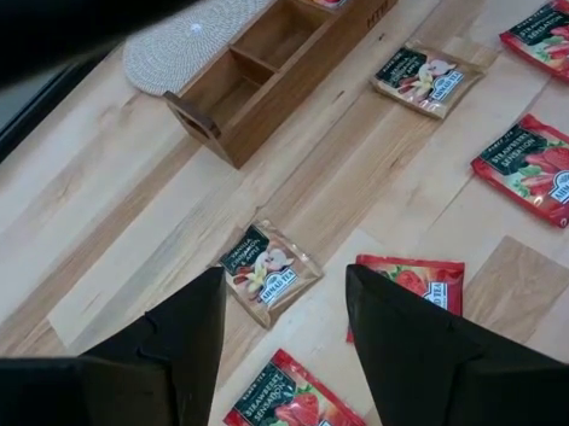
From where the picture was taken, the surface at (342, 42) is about fifteen inches away.
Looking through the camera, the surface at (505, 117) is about thirteen inches away.
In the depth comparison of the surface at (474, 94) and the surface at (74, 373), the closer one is the surface at (74, 373).
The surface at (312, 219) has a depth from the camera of thirteen inches.
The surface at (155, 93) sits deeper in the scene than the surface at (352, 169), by three inches.
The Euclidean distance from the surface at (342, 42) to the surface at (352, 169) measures five inches.
